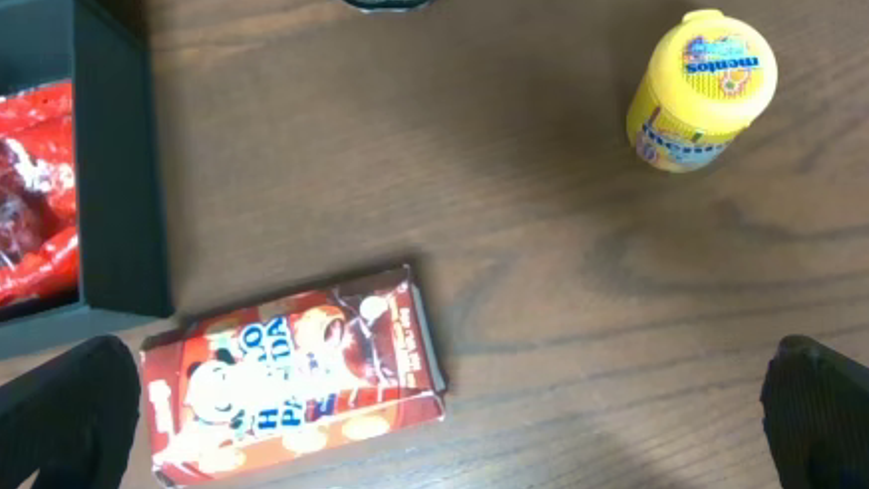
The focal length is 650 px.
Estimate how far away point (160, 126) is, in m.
0.414
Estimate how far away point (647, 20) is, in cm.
40.7
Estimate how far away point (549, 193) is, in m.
0.376
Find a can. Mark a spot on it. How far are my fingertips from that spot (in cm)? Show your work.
Where the fingertips would meet: at (446, 388), depth ~ 9.5 cm
Can: at (706, 88), depth ~ 29.2 cm
Forward = object depth - fingertip depth = 29.2 - 9.5 = 19.7 cm
Right of the fingertips ~ 11.8 cm
Down from the fingertips ~ -6.4 cm
Straight-line distance = sqrt(forward**2 + right**2 + down**2) = sqrt(19.7**2 + 11.8**2 + (-6.4)**2) = 23.8 cm
